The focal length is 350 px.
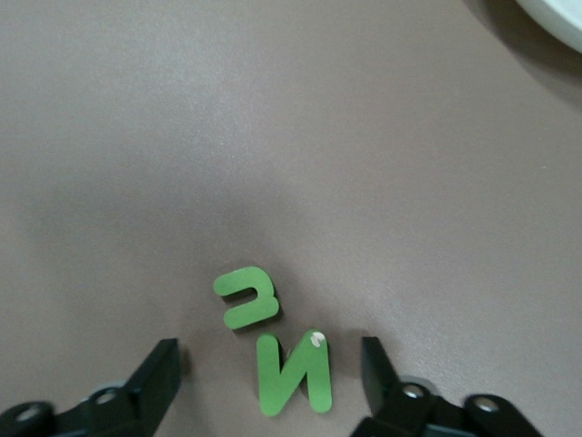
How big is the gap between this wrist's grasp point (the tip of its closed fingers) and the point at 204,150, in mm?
99

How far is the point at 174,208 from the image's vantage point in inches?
6.51

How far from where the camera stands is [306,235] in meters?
0.16

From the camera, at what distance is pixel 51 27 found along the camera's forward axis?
182mm

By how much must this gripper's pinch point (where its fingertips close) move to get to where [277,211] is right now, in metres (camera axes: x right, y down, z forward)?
(0.004, -0.064, 0.001)

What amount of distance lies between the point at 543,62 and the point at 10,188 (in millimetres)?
271

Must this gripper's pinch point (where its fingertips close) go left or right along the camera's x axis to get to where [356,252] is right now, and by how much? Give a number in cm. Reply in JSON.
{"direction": "right", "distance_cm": 4.0}

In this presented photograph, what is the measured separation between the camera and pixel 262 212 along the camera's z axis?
165 millimetres

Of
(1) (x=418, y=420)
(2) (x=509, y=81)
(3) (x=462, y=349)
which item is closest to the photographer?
(1) (x=418, y=420)

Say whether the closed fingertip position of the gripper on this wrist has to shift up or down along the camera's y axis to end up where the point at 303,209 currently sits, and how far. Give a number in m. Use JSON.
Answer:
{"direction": "up", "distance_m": 0.064}

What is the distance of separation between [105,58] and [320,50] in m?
0.11

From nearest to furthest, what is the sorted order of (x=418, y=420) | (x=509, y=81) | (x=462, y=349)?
(x=418, y=420) → (x=462, y=349) → (x=509, y=81)

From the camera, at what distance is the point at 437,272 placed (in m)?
0.16

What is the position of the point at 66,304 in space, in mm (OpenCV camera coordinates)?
(-103, 38, 158)

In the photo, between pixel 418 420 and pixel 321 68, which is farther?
pixel 321 68

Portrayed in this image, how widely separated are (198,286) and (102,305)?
0.146 ft

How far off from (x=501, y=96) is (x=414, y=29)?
5.6 cm

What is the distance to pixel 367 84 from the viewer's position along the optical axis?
0.577ft

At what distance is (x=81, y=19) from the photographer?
18.2 cm

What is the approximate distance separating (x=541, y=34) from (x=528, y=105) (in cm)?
4.0

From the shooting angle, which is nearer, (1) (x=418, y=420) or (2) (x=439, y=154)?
(1) (x=418, y=420)

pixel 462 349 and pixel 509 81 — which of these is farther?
pixel 509 81

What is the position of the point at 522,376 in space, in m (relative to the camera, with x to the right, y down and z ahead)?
(0.101, 0.069, 0.153)

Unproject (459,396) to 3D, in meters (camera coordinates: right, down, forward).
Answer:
(0.072, 0.077, 0.152)

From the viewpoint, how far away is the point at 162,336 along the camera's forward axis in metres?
0.16

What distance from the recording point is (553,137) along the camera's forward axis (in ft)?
0.56

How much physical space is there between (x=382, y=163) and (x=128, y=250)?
0.13 m
